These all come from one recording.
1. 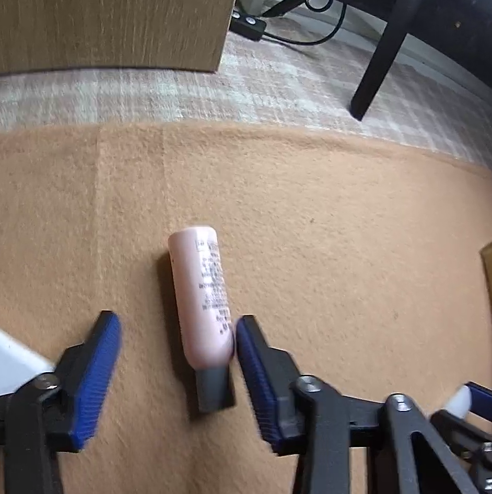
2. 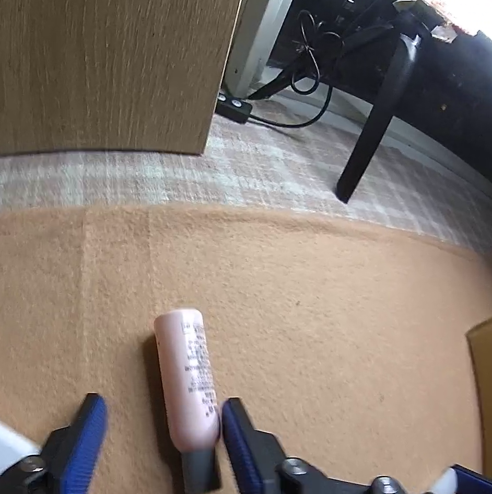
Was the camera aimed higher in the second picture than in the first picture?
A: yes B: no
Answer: A
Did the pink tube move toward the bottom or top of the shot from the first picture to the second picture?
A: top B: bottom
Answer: B
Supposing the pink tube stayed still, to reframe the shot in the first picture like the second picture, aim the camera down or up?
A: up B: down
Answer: A
